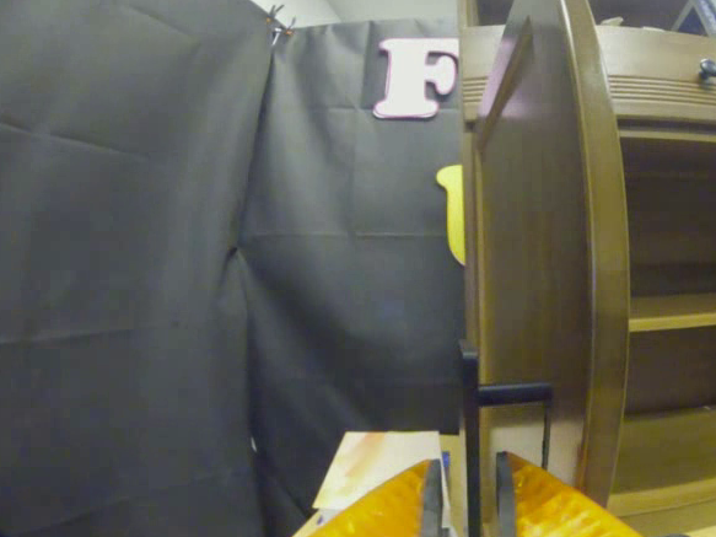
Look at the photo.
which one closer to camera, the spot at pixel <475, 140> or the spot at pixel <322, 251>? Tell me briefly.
The spot at pixel <475, 140>, by the look of it.
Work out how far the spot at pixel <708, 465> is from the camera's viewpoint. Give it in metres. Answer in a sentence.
I'd estimate 0.355 metres.
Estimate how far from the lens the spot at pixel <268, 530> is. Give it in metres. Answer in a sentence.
Its depth is about 0.896 metres.
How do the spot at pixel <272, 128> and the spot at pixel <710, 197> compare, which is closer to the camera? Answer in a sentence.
The spot at pixel <710, 197> is in front.
